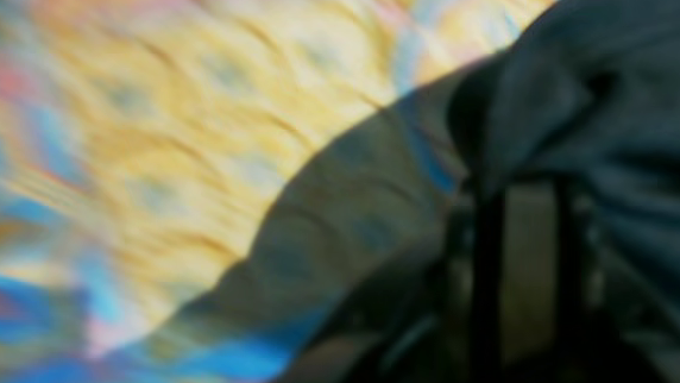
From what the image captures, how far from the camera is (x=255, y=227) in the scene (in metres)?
0.20

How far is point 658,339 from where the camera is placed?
75 millimetres

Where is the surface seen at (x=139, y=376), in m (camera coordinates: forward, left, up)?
(0.191, 0.052, -0.051)

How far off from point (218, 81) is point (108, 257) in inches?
2.28

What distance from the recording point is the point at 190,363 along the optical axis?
0.632 ft

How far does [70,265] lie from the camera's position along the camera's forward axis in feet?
0.64

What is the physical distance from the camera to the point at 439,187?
20.9cm

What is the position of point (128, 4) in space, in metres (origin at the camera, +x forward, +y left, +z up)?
(0.209, 0.056, 0.051)

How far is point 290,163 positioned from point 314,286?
0.04 meters

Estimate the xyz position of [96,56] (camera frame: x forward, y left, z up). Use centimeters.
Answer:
(20.6, 6.3, 3.6)

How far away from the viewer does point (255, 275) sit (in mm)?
199

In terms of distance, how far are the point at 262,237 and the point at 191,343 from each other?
3.5cm

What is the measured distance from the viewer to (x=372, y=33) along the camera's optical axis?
217 millimetres

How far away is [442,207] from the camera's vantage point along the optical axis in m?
0.21

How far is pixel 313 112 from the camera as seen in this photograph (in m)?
0.21

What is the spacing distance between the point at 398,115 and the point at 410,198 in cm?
2.7
